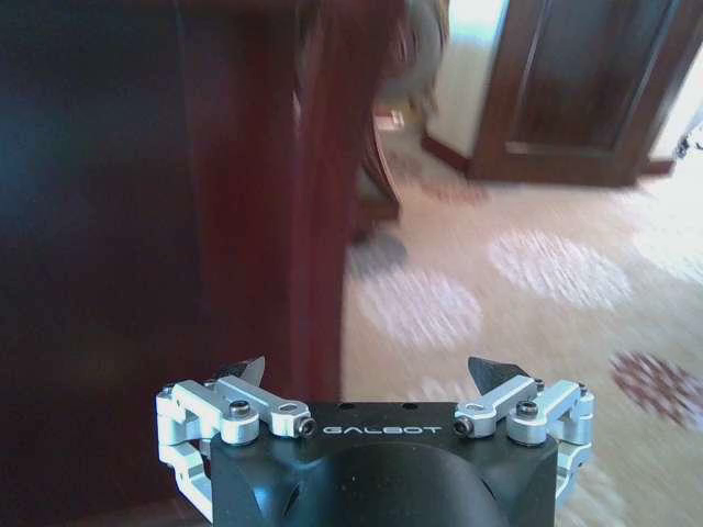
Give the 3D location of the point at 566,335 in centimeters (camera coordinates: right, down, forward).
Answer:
(54.7, 17.4, 106.8)

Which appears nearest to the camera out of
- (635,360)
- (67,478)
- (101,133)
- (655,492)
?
(101,133)

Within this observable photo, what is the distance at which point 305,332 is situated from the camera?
0.526m

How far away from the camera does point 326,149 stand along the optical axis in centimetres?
41.9

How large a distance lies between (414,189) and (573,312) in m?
0.845

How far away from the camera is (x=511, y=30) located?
163.3cm

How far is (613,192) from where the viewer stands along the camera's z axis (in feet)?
6.491

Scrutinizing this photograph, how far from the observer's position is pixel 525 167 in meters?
1.914

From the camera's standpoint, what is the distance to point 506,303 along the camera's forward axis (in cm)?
116.0

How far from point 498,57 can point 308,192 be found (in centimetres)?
159.1

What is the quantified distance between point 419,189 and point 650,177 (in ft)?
4.463

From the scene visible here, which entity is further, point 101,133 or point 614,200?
point 614,200

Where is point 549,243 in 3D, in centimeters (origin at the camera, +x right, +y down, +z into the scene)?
(70.1, -7.9, 148.2)

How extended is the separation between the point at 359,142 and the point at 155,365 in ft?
1.179

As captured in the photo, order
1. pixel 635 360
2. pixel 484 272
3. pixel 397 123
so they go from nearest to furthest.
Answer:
pixel 635 360, pixel 484 272, pixel 397 123

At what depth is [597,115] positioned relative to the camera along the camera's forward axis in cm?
182.6

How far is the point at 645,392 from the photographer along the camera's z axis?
92.7 centimetres

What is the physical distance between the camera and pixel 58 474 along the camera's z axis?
52.8 cm

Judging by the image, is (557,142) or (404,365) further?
(557,142)

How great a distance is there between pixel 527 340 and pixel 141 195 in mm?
923

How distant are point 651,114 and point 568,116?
1.304 ft

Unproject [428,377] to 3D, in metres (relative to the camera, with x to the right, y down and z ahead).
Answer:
(0.174, 0.237, 0.914)

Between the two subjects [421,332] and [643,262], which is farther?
[643,262]
